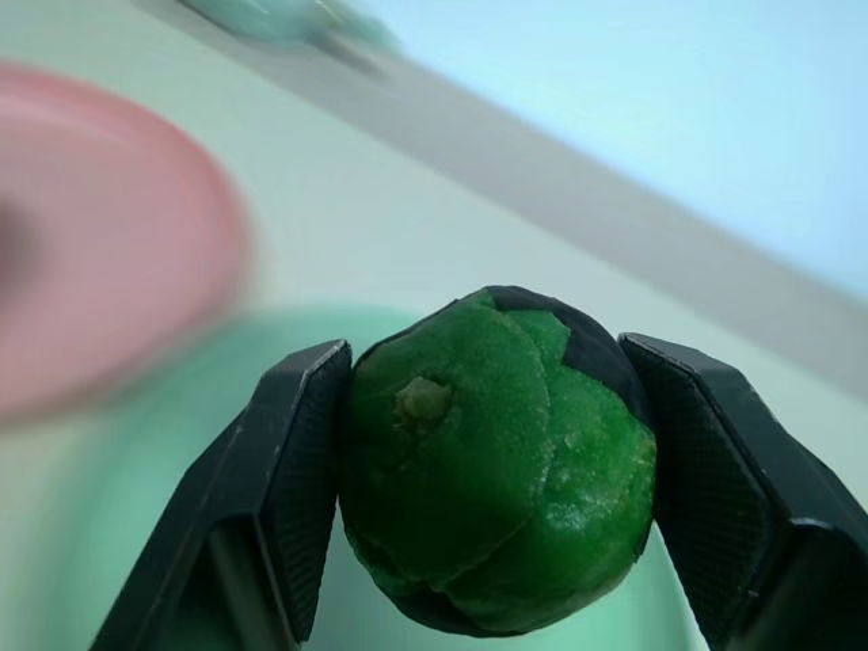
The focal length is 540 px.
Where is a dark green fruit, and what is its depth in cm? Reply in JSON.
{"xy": [498, 450], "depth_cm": 6.6}
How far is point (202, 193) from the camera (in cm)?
26.0
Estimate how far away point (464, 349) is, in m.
0.08
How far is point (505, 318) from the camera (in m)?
0.08
